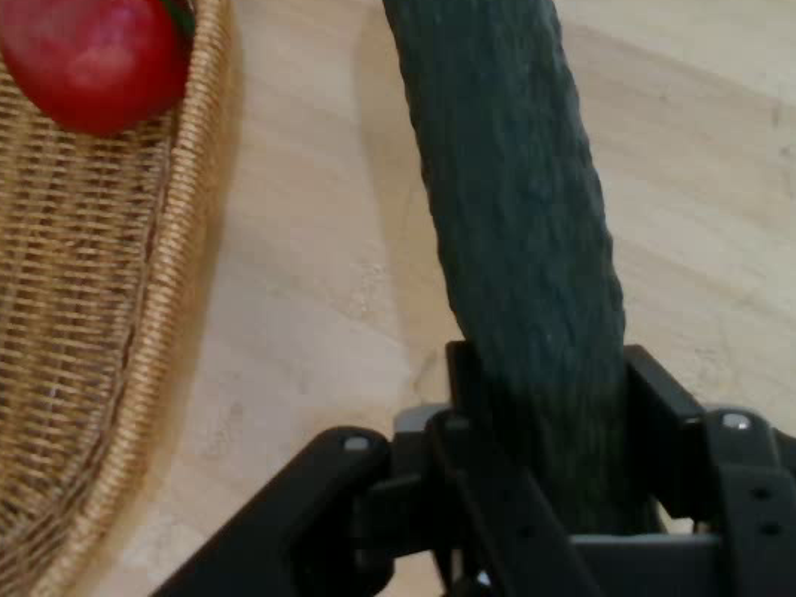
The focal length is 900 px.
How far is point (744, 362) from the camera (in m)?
0.32
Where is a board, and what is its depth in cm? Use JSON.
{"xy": [743, 225], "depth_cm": 33.4}
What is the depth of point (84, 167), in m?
0.38
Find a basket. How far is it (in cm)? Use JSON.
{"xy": [192, 255], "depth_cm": 30.6}
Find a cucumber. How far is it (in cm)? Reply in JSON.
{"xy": [505, 182], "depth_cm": 16.2}
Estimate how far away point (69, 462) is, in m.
0.35
